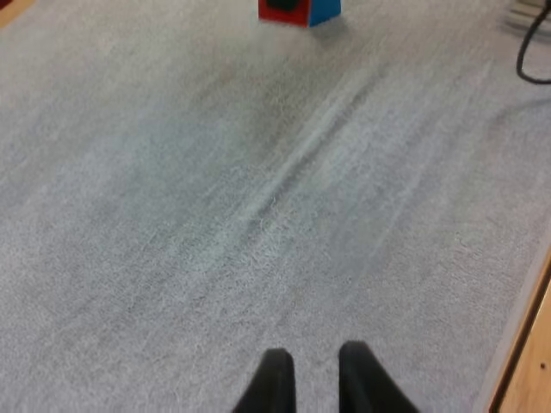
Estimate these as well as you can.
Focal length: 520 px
The spot at pixel x=178, y=311 and the spot at pixel x=510, y=52: how much farther off is the second one (millimetres)? Answer: 94 millimeters
Let me check the distance from the spot at pixel x=457, y=342 to the spot at pixel x=178, y=311. Measure in millimetres. Answer: 136 millimeters
Which is nearer to the camera, would you say: the spot at pixel x=281, y=126 or the spot at pixel x=457, y=342? Answer: the spot at pixel x=457, y=342
